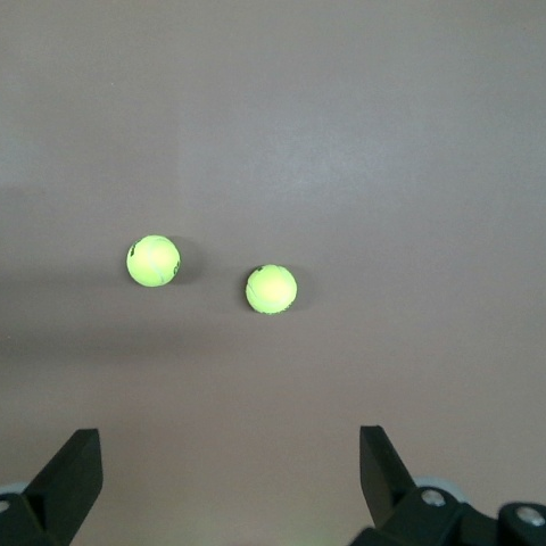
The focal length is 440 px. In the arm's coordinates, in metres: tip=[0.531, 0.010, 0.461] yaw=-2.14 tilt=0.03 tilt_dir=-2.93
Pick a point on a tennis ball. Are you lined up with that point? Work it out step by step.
Tennis ball: pixel (151, 261)
Where the gripper would land: (241, 272)
Offset right in the image ≈ -0.111 m
Offset up in the image ≈ 0.024 m
Image right, in the arm's axes = (cos(yaw), sin(yaw)) = (cos(-2.14), sin(-2.14)) = (-0.539, -0.842)
Image up, in the arm's axes = (-sin(yaw), cos(yaw)) = (0.842, -0.539)
Move = offset right * image right + offset up * image up = -0.111 * (-0.539, -0.842) + 0.024 * (0.842, -0.539) = (0.080, 0.081) m
Target = tip + move = (0.531, 0.010) + (0.080, 0.081) = (0.611, 0.091) m
Distance to move = sqrt(0.080^2 + 0.081^2) = 0.114 m
Lined up (within 0.02 m)? 0.114 >= 0.02, so no
